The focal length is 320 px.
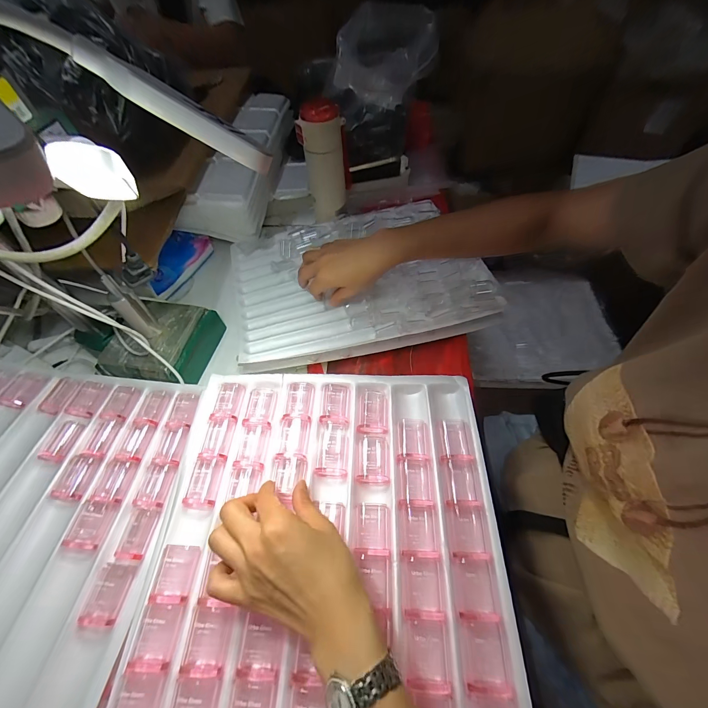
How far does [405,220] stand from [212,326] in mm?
375

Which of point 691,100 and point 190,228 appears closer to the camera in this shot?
point 190,228

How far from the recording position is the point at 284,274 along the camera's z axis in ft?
1.73

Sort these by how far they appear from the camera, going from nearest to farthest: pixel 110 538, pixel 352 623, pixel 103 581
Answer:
pixel 352 623 → pixel 103 581 → pixel 110 538

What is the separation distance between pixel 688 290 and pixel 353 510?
0.31 m

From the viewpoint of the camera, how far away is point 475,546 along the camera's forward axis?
0.28 meters

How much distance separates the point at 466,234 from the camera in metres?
0.37

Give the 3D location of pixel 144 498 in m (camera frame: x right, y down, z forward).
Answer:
(-0.221, 0.152, 0.342)

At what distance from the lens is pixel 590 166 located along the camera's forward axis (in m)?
1.00

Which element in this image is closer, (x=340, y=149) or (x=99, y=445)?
(x=99, y=445)

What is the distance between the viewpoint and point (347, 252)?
0.40 m

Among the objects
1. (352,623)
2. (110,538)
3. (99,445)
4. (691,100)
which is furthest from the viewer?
(691,100)

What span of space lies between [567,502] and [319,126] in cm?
58.5

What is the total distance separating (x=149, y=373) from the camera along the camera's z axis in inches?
16.91

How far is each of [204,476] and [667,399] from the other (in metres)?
0.38

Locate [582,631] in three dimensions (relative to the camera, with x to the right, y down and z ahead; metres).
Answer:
(0.207, 0.252, 0.295)

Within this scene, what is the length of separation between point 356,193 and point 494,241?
0.38m

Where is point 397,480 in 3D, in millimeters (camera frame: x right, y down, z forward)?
(42, 122, 313)

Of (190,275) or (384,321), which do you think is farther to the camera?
(190,275)

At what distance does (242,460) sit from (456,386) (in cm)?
24.2

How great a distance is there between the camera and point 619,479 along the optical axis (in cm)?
24.1

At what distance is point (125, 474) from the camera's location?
1.174 ft

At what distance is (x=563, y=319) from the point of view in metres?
0.86
